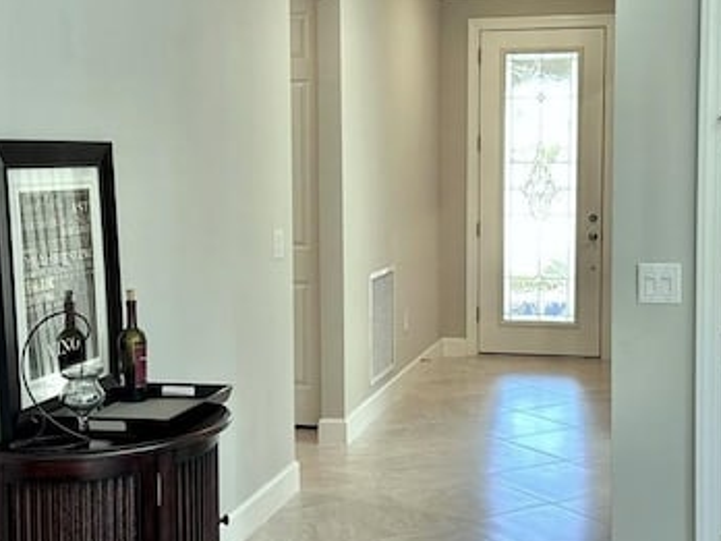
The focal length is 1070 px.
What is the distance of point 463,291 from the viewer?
25.3 feet

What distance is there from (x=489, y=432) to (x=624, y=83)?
302 centimetres

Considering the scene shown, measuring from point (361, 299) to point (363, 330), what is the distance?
0.18 metres

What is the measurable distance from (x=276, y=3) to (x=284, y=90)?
1.21 feet

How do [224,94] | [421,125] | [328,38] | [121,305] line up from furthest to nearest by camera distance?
[421,125] > [328,38] > [224,94] > [121,305]

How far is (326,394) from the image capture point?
5.50 metres

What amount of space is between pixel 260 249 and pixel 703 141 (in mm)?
2008

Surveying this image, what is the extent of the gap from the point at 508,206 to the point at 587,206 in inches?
22.2

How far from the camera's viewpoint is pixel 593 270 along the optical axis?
7410 mm

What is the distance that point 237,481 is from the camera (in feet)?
13.4

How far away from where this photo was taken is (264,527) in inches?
169

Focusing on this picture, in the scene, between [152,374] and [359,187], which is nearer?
[152,374]

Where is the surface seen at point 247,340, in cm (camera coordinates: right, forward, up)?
(-44, 422, -27)

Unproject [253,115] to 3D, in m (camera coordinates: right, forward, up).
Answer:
(-0.41, 4.20, 0.61)

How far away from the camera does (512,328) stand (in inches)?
302

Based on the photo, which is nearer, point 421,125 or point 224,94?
point 224,94

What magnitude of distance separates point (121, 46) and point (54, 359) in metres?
0.96

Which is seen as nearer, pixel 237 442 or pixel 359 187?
pixel 237 442

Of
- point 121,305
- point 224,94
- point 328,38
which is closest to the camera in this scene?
point 121,305

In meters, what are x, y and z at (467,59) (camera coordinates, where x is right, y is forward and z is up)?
(0.76, 7.52, 1.50)

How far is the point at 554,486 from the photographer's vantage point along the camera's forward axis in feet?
15.4

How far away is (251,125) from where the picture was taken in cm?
418

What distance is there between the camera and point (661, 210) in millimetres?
2917
